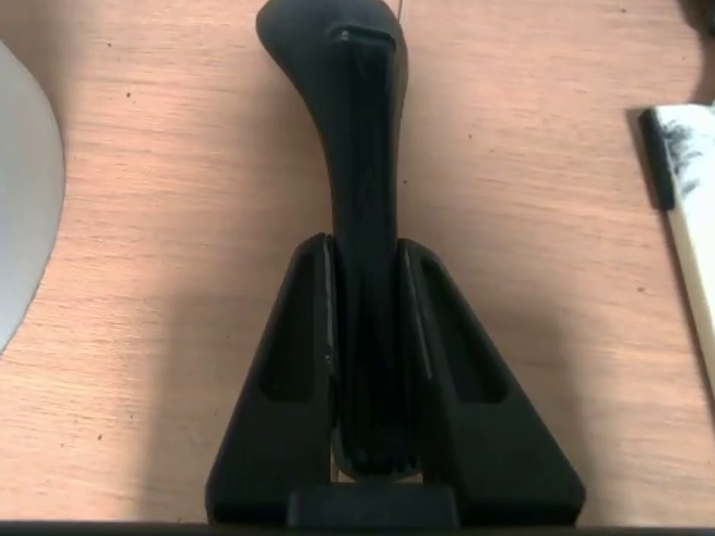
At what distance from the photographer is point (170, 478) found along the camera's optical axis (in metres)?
0.134

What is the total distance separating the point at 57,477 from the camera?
0.444 ft

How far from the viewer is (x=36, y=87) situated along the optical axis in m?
0.156

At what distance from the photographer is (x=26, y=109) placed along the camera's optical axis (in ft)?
0.463

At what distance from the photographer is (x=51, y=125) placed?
6.12 inches

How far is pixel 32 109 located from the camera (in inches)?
5.71

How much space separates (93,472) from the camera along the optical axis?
0.135m

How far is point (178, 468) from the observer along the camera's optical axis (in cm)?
13.4

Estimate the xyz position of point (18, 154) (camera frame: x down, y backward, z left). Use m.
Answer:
(-0.033, -0.134, 0.098)

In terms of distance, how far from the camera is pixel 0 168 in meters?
0.126
